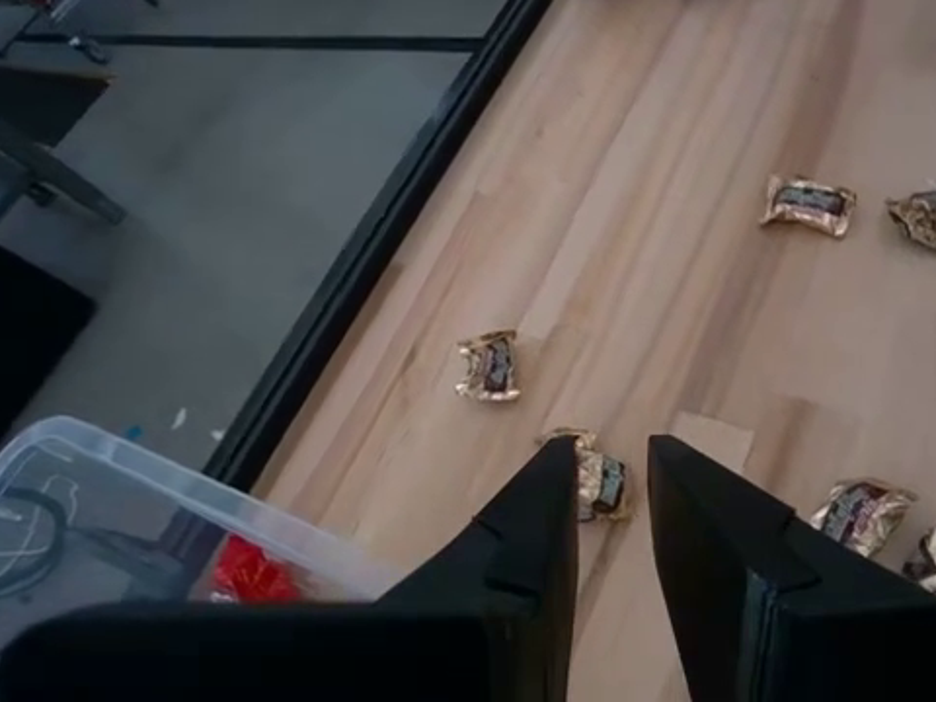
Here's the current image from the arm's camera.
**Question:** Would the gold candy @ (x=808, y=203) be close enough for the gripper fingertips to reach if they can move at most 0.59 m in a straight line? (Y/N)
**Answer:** Y

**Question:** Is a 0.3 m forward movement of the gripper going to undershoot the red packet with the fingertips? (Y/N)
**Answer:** N

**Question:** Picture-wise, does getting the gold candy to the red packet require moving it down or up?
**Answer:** down

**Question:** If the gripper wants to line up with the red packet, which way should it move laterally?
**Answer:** left

